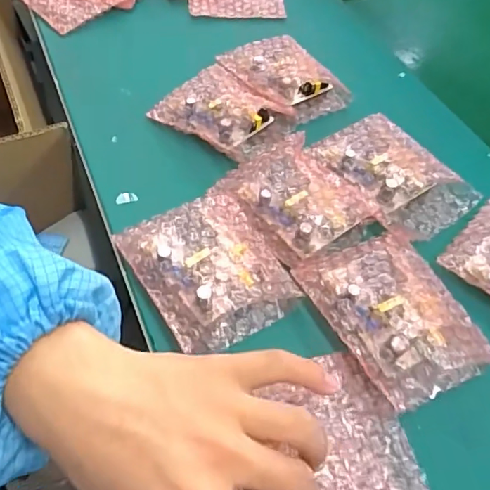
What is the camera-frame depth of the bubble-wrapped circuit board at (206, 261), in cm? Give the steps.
Opposite edges: (170, 210), (250, 336)
Actual size across the line of sight: about 10.6 cm
Apparent size = sqrt((250 - 170)^2 + (336 - 210)^2) = 149 px
Focal length: about 510 px
Depth = focal length * actual size / apparent size = 510 * 10.6 / 149 = 36.3 cm
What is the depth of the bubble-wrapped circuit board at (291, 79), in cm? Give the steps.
Opposite edges: (216, 58), (351, 98)
Actual size across the line of sight: about 13.9 cm
Apparent size = sqrt((351 - 216)^2 + (98 - 58)^2) = 141 px
Depth = focal length * actual size / apparent size = 510 * 13.9 / 141 = 50.3 cm
